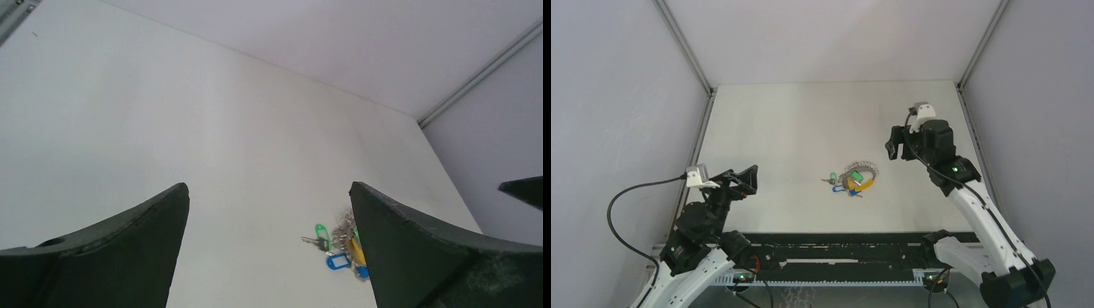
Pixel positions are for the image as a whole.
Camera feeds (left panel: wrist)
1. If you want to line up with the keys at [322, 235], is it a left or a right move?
right
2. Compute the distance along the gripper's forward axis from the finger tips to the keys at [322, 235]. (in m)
0.120
